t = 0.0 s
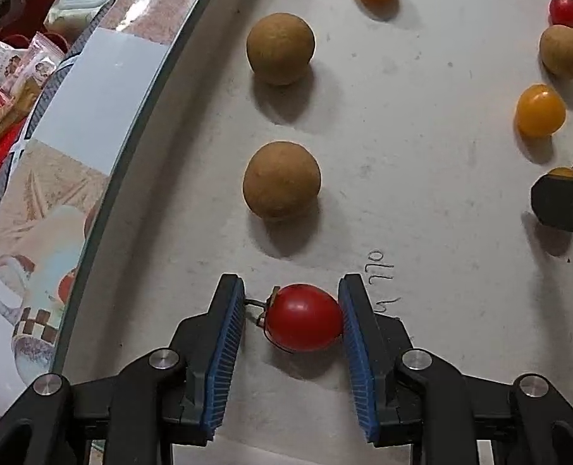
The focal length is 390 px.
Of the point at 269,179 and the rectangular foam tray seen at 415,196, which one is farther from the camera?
The rectangular foam tray seen at 415,196
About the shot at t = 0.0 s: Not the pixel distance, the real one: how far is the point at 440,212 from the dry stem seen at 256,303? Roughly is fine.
3 inches
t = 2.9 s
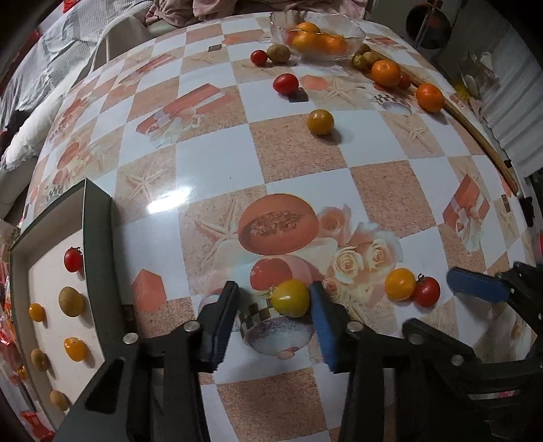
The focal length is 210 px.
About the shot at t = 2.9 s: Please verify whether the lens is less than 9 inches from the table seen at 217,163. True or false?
True
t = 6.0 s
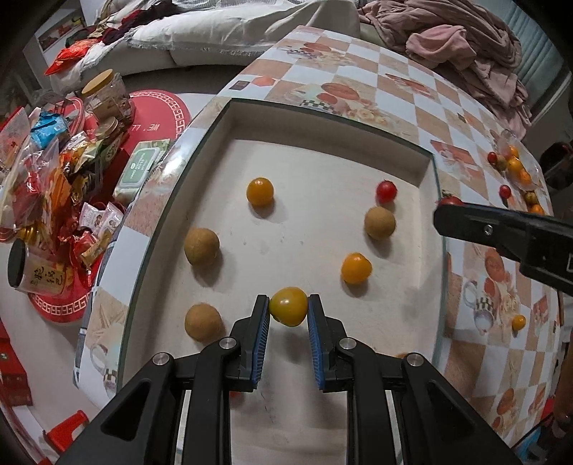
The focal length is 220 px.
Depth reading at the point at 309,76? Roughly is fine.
10 inches
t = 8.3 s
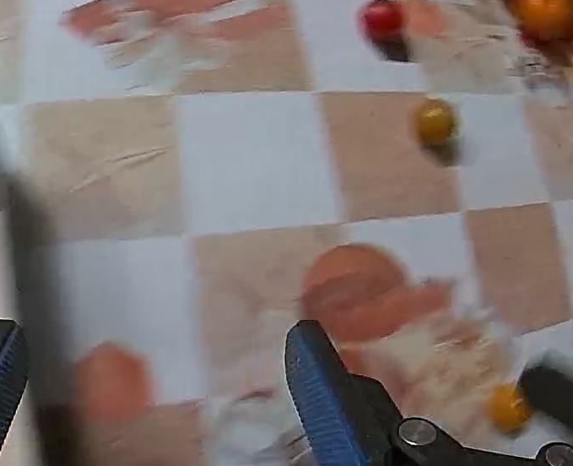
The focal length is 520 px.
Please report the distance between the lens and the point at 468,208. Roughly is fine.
10 inches
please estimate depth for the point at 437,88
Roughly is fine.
10 inches
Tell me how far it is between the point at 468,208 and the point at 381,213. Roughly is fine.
2 inches
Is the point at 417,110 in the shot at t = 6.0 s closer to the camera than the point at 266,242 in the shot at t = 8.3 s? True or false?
False
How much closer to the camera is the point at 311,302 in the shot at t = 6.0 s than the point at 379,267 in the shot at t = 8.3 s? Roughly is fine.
4 inches
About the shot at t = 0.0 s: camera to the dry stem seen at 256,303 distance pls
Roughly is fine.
5 inches
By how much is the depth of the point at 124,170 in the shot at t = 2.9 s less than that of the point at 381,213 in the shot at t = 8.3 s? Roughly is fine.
3 inches
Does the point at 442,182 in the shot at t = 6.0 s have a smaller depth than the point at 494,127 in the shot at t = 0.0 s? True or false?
False
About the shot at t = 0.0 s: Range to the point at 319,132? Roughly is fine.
5 inches
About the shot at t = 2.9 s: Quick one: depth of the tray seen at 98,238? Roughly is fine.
5 inches
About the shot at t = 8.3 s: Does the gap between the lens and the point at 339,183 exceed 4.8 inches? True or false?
True
